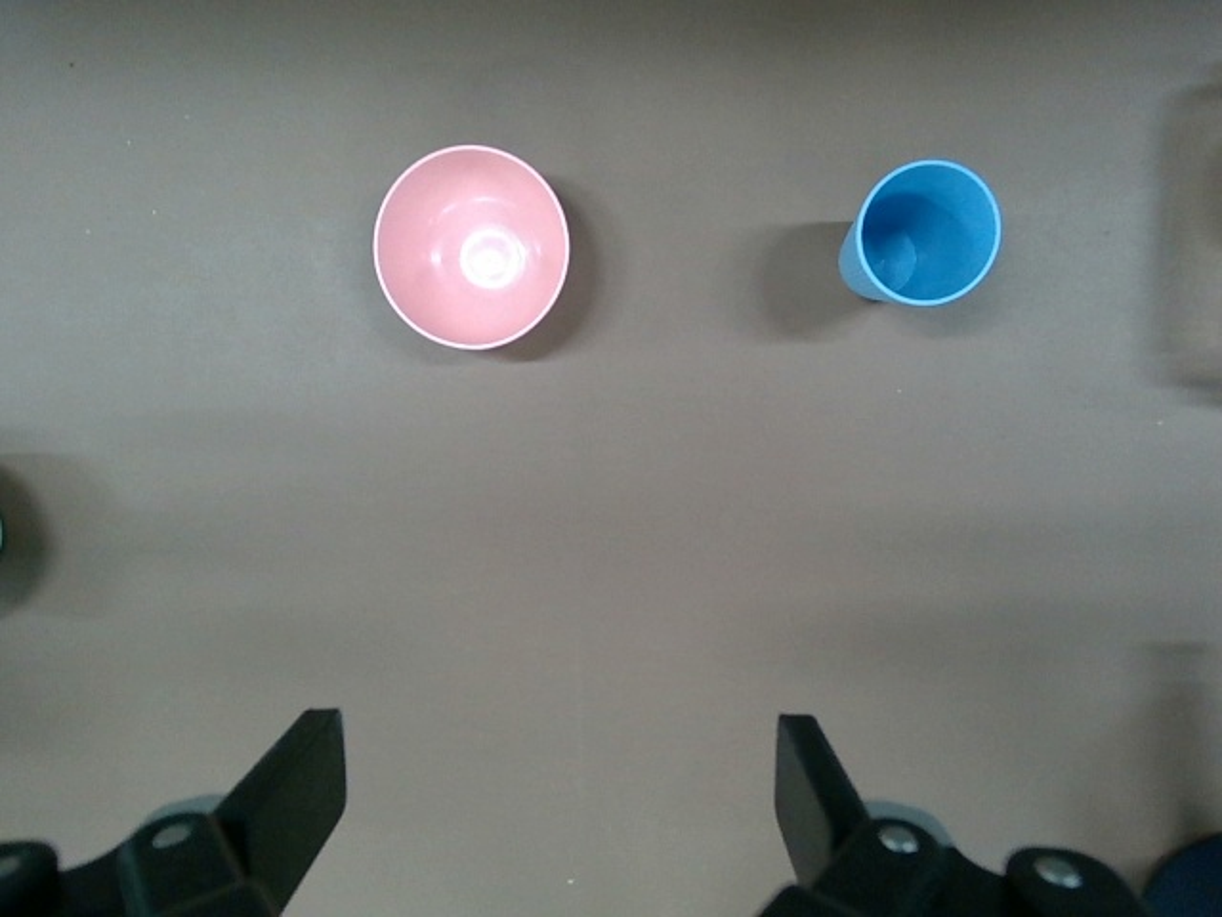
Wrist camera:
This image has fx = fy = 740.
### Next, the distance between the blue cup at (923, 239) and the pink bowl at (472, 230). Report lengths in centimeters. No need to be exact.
32cm

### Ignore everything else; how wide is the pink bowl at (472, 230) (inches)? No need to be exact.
5in

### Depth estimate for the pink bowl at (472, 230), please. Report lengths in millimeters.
537mm

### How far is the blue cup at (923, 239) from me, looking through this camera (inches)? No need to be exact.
20in

